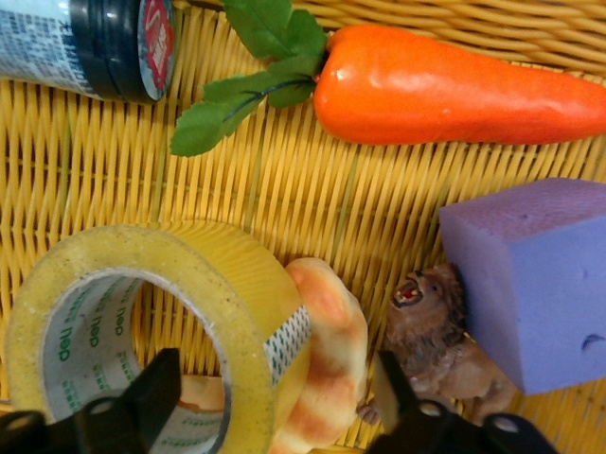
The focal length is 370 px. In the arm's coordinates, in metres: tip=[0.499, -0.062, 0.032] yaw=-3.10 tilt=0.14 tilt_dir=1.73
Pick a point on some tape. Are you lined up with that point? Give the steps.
Tape: at (70, 355)
Going straight down, the gripper lands at: (281, 361)
Error right in the image ≈ -0.087 m
Error up in the image ≈ 0.012 m
Image right, in the arm's axes = (cos(yaw), sin(yaw)) = (cos(-3.10), sin(-3.10)) = (-0.999, -0.042)
Image up, in the arm's axes = (-sin(yaw), cos(yaw)) = (0.042, -0.999)
Move = error right * image right + error up * image up = -0.087 * (-0.999, -0.042) + 0.012 * (0.042, -0.999) = (0.087, -0.008) m
Goal = tip + move = (0.499, -0.062) + (0.087, -0.008) = (0.586, -0.070) m
Length of the move = sqrt(0.087^2 + (-0.008)^2) = 0.087 m
Lined up (within 0.02 m)? 0.087 >= 0.02, so no
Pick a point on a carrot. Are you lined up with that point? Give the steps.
Carrot: at (394, 85)
Going straight down, the gripper lands at: (281, 361)
Error right in the image ≈ 0.044 m
Error up in the image ≈ 0.115 m
Image right, in the arm's axes = (cos(yaw), sin(yaw)) = (cos(-3.10), sin(-3.10)) = (-0.999, -0.042)
Image up, in the arm's axes = (-sin(yaw), cos(yaw)) = (0.042, -0.999)
Move = error right * image right + error up * image up = 0.044 * (-0.999, -0.042) + 0.115 * (0.042, -0.999) = (-0.039, -0.117) m
Goal = tip + move = (0.499, -0.062) + (-0.039, -0.117) = (0.460, -0.179) m
Length of the move = sqrt((-0.039)^2 + (-0.117)^2) = 0.123 m
Lined up (within 0.02 m)? 0.123 >= 0.02, so no
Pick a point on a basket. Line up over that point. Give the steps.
Basket: at (89, 163)
Going straight down, the gripper lands at: (281, 361)
Error right in the image ≈ -0.088 m
Error up in the image ≈ 0.087 m
Image right, in the arm's axes = (cos(yaw), sin(yaw)) = (cos(-3.10), sin(-3.10)) = (-0.999, -0.042)
Image up, in the arm's axes = (-sin(yaw), cos(yaw)) = (0.042, -0.999)
Move = error right * image right + error up * image up = -0.088 * (-0.999, -0.042) + 0.087 * (0.042, -0.999) = (0.092, -0.083) m
Goal = tip + move = (0.499, -0.062) + (0.092, -0.083) = (0.591, -0.145) m
Length of the move = sqrt(0.092^2 + (-0.083)^2) = 0.124 m
Already lined up (within 0.02 m)? 0.124 >= 0.02, so no
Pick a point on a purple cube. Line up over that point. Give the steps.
Purple cube: at (525, 245)
Going straight down, the gripper lands at: (281, 361)
Error right in the image ≈ 0.085 m
Error up in the image ≈ 0.063 m
Image right, in the arm's axes = (cos(yaw), sin(yaw)) = (cos(-3.10), sin(-3.10)) = (-0.999, -0.042)
Image up, in the arm's axes = (-sin(yaw), cos(yaw)) = (0.042, -0.999)
Move = error right * image right + error up * image up = 0.085 * (-0.999, -0.042) + 0.063 * (0.042, -0.999) = (-0.082, -0.067) m
Goal = tip + move = (0.499, -0.062) + (-0.082, -0.067) = (0.417, -0.129) m
Length of the move = sqrt((-0.082)^2 + (-0.067)^2) = 0.106 m
Already lined up (within 0.02 m)? 0.106 >= 0.02, so no
